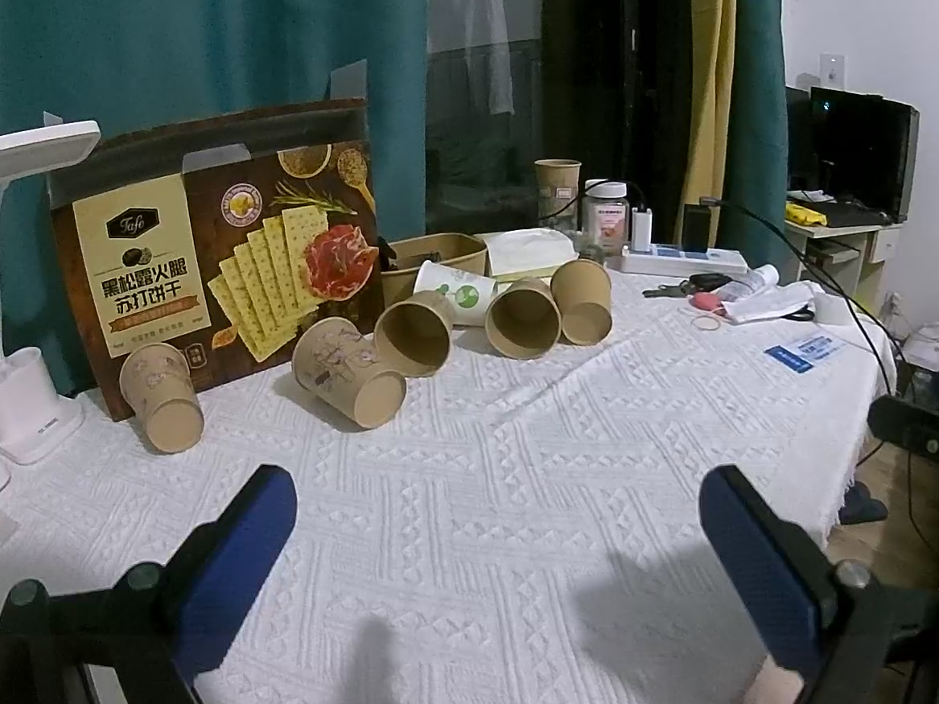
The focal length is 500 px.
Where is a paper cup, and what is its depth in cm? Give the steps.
Position in the image: (338, 364)
Opposite edges: (323, 399), (375, 348)
Size in the image = √((375 − 323)² + (399 − 348)²) = 73 px
True size ≈ 6.1 cm
Depth = focal length × true size / size in the image = 500 × 6.1 / 73 = 41.8 cm
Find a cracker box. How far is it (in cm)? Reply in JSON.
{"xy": [212, 238], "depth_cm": 40.5}
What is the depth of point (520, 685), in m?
0.199
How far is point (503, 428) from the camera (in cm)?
39.9
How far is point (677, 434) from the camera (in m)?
0.381
